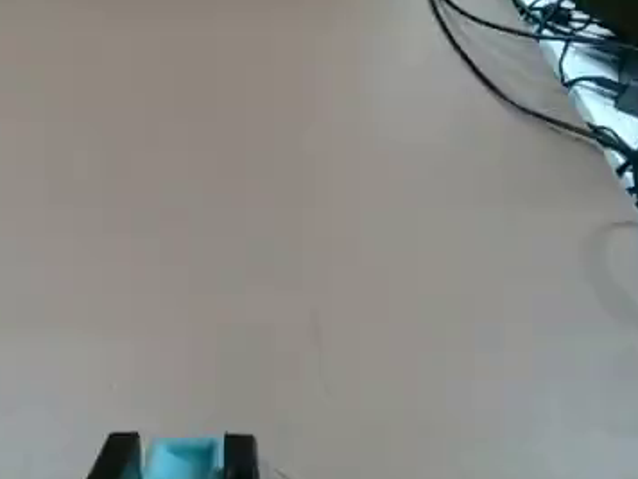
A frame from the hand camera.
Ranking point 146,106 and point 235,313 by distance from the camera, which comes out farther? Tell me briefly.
Point 146,106 is more distant.
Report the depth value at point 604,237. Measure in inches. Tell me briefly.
Roughly 22.9 inches from the viewpoint.
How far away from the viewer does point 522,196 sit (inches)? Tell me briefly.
Estimated at 23.3 inches.
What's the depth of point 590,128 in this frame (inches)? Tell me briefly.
Looks like 26.7 inches.
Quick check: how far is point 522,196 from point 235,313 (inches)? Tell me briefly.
Roughly 10.7 inches.
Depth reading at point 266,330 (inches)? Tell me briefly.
17.6 inches.
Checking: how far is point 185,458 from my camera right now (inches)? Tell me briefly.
6.1 inches, roughly.
